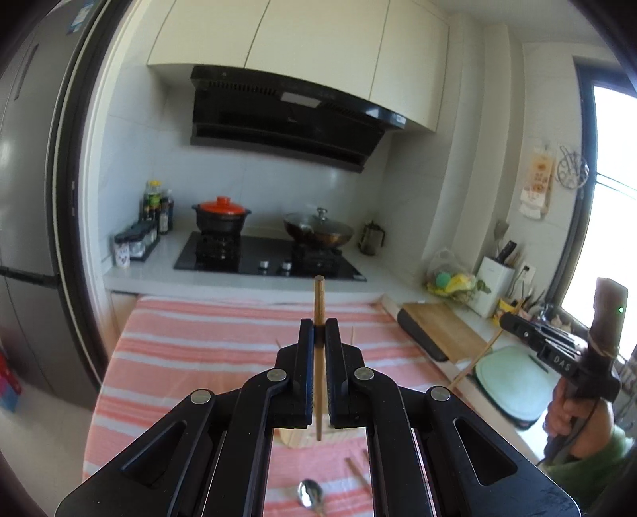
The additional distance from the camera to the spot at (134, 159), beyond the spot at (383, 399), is 646 mm.
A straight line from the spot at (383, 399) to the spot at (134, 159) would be 1077 mm long.
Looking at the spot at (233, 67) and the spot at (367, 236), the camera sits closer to the spot at (233, 67).
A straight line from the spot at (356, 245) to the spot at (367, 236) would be 120 mm long.
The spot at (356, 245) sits 1467 mm from the camera.
